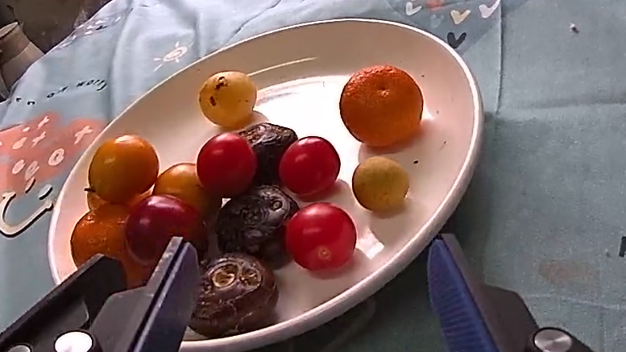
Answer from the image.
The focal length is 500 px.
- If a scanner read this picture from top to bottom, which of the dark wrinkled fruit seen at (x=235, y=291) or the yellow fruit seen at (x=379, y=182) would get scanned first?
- The yellow fruit.
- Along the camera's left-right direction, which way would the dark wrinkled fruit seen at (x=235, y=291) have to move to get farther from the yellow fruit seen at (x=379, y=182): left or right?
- Left.
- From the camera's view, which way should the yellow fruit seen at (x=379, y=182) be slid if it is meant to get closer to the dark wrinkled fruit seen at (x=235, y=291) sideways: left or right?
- Left.
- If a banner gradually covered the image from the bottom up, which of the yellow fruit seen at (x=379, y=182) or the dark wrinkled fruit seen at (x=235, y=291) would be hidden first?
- The dark wrinkled fruit.
